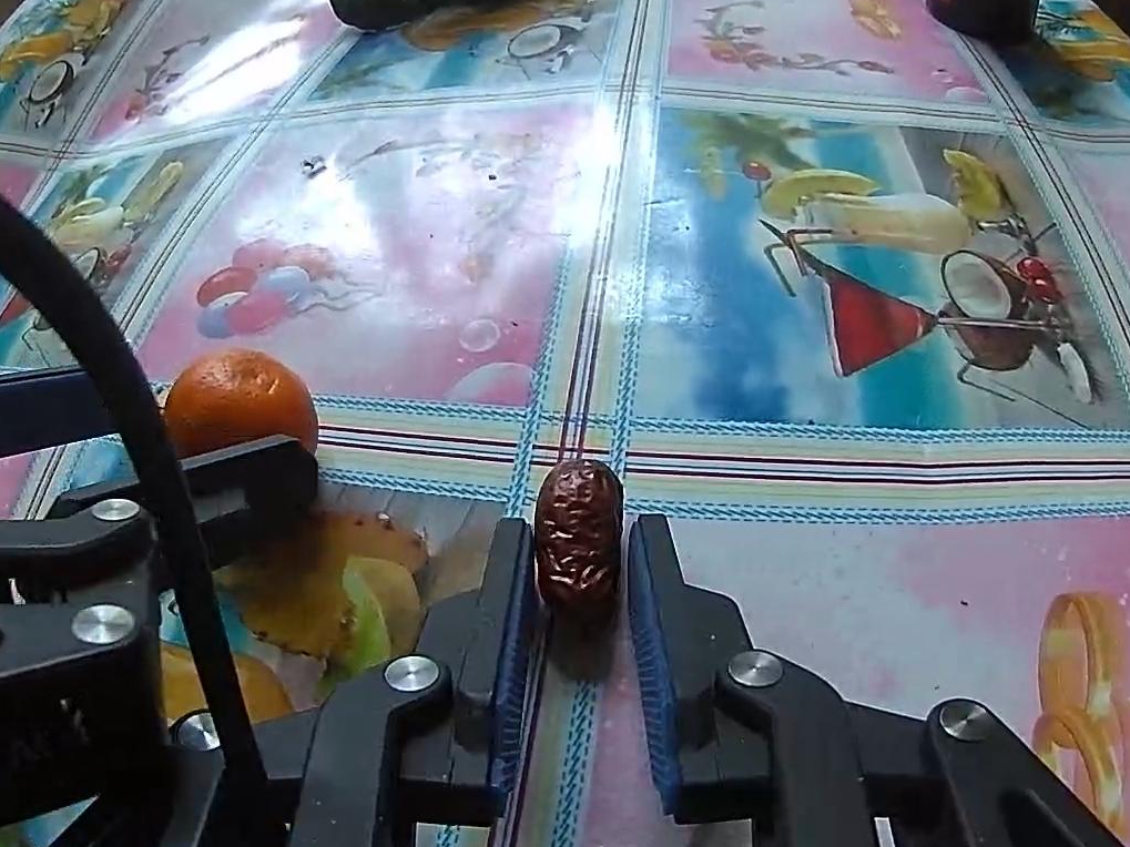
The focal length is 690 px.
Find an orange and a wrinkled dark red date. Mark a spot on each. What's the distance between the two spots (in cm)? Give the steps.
Orange: pixel (240, 402), depth ~ 12.7 cm
Wrinkled dark red date: pixel (578, 536), depth ~ 12.1 cm
Difference across the image ~ 7.2 cm
Depth difference = 12.7 - 12.1 = 0.6 cm
Total distance = sqrt(difference across the image**2 + depth difference**2) = sqrt(7.2**2 + 0.6**2) = 7.2 cm
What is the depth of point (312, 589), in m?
0.13
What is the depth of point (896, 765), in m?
0.06
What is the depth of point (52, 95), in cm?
28.9
